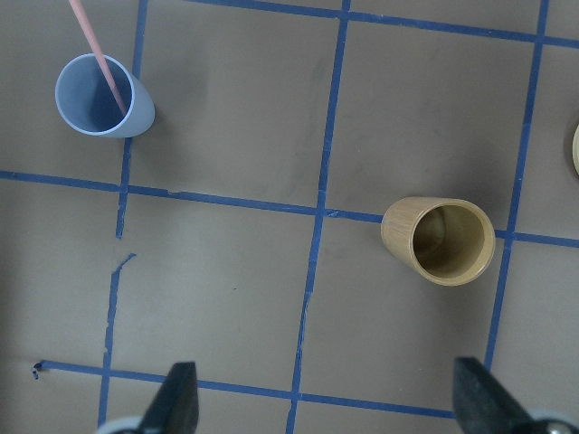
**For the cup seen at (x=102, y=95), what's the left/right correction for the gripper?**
23 cm to the left or so.

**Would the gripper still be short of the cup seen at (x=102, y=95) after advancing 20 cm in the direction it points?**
yes

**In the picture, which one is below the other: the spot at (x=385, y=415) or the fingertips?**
In the picture, the spot at (x=385, y=415) is below the fingertips.

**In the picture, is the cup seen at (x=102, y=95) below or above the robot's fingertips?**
In the picture, the cup seen at (x=102, y=95) is above the robot's fingertips.

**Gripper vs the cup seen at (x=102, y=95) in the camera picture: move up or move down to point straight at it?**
Nudge it up.

